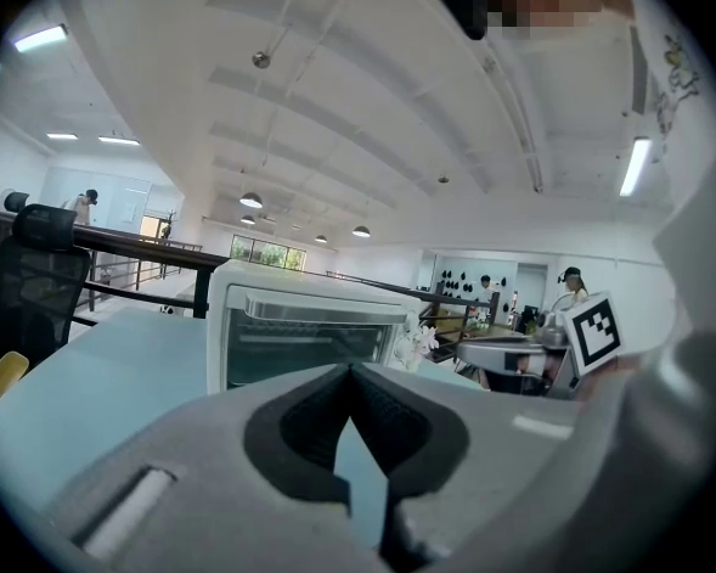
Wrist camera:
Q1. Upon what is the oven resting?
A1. On a table.

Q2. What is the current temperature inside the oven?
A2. The temperature inside the oven cannot be determined from the photo.

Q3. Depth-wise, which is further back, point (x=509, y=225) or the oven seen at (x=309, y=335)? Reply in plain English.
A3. I think point (x=509, y=225).

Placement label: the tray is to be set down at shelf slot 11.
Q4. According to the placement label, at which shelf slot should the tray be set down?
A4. The tray should be set down at shelf slot 11.

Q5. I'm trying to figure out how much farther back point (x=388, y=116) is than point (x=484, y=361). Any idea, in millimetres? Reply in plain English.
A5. Just about 2079 millimetres.

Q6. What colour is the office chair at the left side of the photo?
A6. Black.

